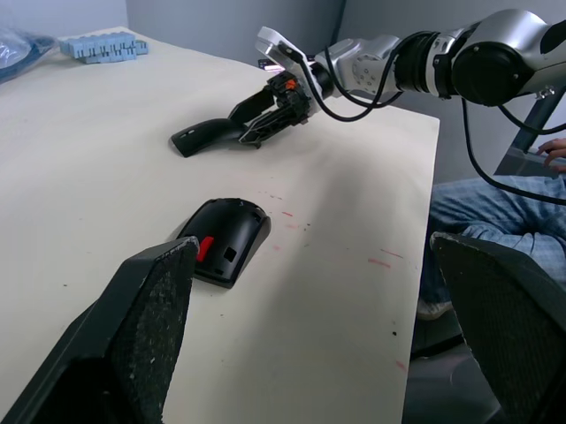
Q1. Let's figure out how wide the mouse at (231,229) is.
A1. Something like 5.7 centimeters.

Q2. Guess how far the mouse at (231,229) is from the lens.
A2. Approximately 26.8 centimeters.

